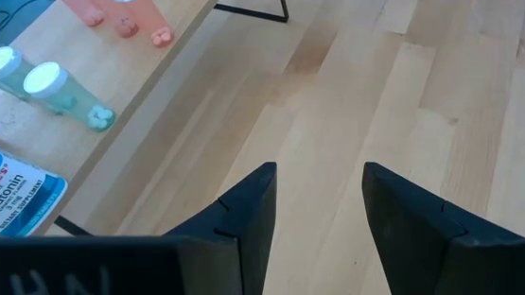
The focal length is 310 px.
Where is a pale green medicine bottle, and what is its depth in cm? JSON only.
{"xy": [52, 86], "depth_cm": 20.6}
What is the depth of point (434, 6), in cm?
45.6
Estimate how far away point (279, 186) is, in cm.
36.3
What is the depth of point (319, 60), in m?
0.44
